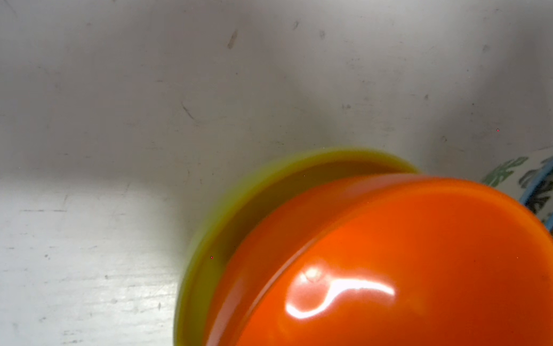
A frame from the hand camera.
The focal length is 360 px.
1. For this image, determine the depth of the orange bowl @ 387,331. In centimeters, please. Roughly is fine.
Close to 15 centimeters.
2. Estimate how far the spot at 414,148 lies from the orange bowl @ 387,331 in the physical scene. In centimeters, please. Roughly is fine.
That's roughly 9 centimeters.
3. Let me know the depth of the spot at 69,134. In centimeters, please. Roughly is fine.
It's roughly 13 centimeters from the lens.
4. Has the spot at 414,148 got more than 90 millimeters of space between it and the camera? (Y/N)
Y
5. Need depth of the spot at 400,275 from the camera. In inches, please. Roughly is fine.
The depth is 6 inches.
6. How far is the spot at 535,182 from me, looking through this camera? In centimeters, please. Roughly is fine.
16 centimeters or so.
